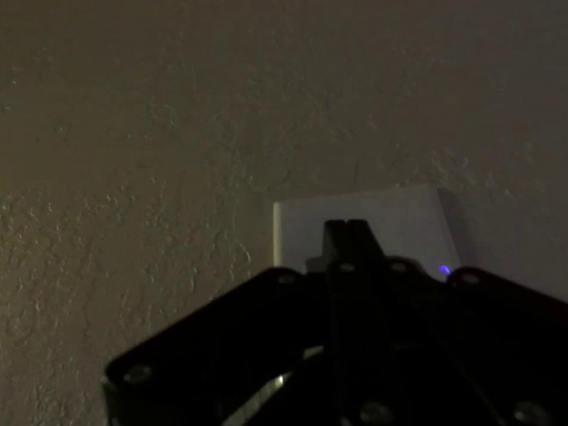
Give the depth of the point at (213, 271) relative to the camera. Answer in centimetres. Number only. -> 20.9
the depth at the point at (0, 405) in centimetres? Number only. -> 18.5
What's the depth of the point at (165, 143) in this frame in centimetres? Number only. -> 27.0
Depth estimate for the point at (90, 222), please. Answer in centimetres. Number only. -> 24.1
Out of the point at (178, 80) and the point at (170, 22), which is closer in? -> point at (178, 80)
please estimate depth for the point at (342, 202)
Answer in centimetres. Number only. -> 21.9
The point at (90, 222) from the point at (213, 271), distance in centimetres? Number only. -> 8.5
